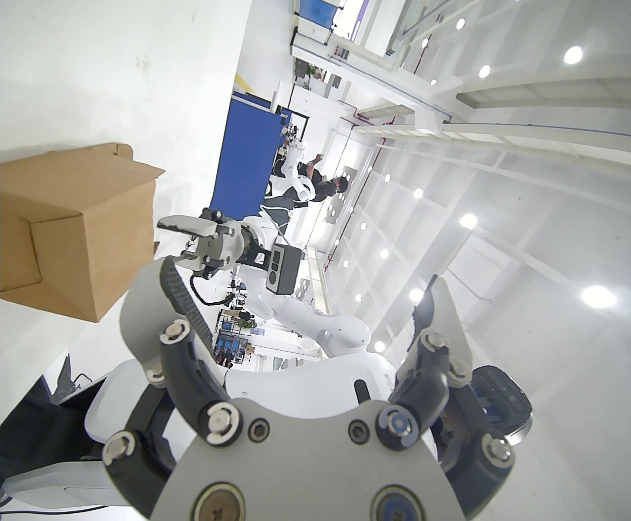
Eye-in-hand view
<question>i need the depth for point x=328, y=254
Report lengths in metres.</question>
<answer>8.2m</answer>
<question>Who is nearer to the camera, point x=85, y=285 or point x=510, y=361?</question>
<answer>point x=85, y=285</answer>
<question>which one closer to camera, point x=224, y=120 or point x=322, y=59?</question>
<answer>point x=224, y=120</answer>
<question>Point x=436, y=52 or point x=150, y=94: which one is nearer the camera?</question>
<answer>point x=150, y=94</answer>
